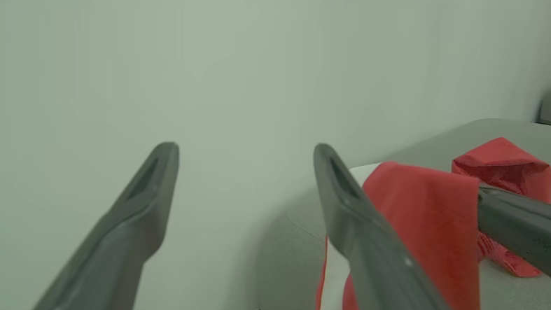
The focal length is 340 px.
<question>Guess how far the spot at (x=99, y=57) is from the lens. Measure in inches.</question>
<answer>17.0</answer>
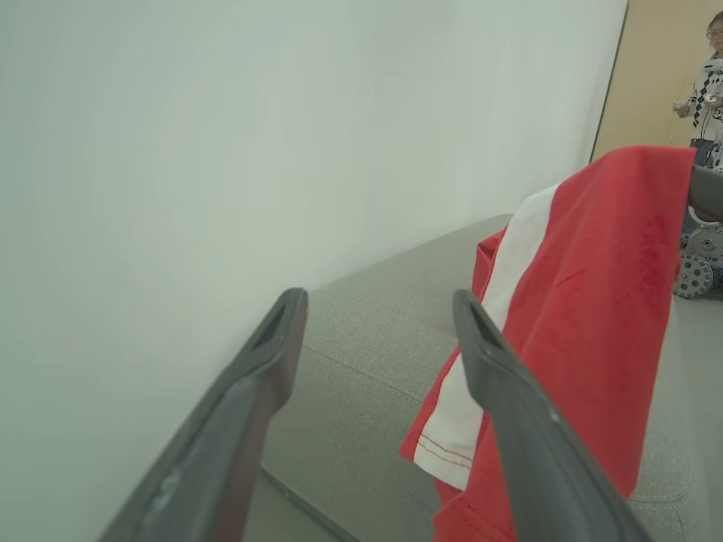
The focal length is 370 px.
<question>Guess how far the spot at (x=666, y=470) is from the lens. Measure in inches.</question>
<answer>11.7</answer>
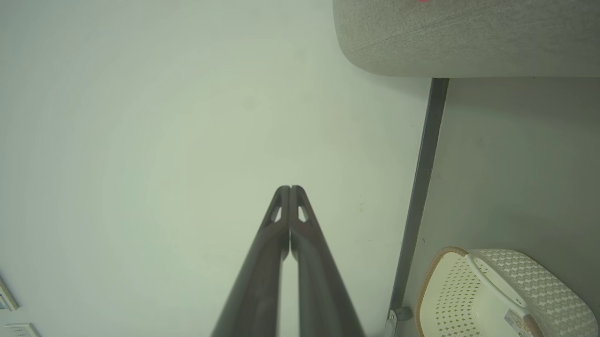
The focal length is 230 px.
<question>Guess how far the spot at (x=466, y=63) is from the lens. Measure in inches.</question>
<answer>9.1</answer>
